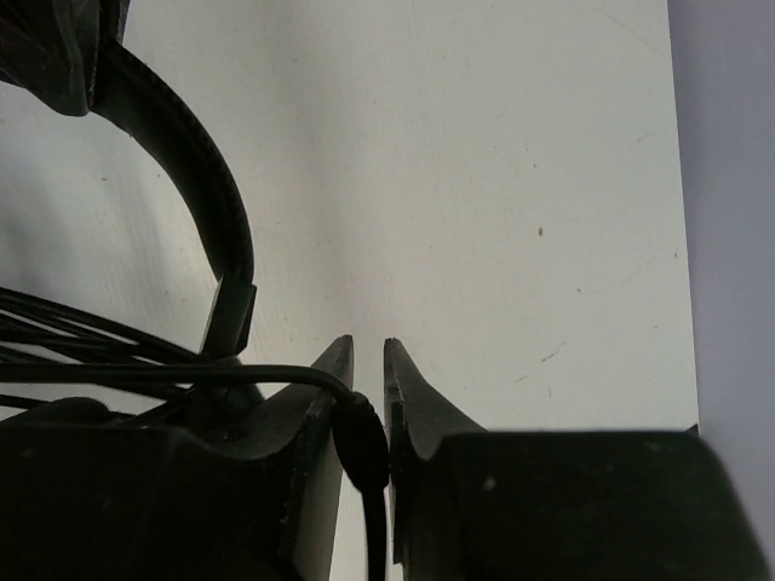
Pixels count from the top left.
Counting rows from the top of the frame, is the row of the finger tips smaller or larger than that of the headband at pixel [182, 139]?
Larger.
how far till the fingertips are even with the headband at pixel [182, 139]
About 4.1 centimeters.
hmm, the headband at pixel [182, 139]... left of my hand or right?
Left.
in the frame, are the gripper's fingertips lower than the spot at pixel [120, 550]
No.
